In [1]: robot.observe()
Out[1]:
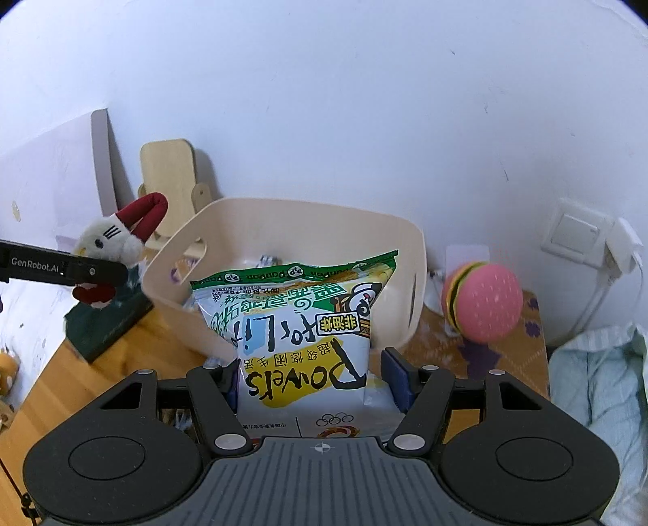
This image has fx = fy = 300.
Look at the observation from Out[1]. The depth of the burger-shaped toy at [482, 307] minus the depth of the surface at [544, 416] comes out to 231 mm.
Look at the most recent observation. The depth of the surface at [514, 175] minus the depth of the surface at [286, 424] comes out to 206 mm.
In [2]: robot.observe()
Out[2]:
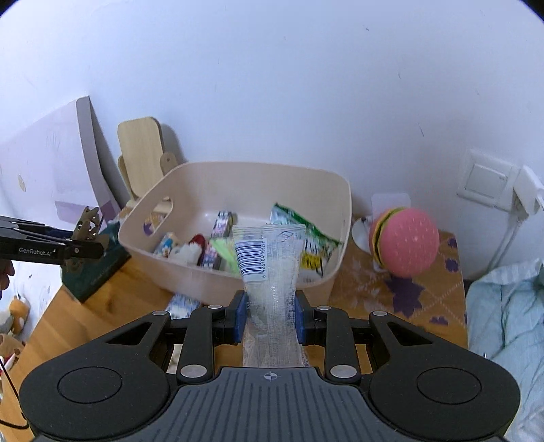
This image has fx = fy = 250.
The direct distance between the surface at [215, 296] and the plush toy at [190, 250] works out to 115 mm.
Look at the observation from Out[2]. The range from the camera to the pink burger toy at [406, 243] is 282 mm.
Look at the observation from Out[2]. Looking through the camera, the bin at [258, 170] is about 394 mm away.
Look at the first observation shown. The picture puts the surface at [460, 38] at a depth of 223 mm.
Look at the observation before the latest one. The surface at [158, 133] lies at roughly 455 mm from the camera.
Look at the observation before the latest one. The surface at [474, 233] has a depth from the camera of 375 mm.
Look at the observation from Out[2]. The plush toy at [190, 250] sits 381 mm from the camera.
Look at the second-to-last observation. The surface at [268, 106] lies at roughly 375 mm from the camera.
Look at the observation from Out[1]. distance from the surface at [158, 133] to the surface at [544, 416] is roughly 632 mm
